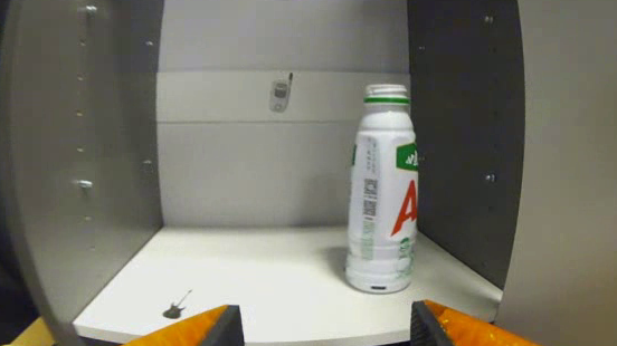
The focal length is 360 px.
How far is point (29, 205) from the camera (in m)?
0.174
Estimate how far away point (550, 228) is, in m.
0.188
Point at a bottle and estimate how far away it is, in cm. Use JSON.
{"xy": [385, 150], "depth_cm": 28.4}
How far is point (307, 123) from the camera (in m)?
0.486
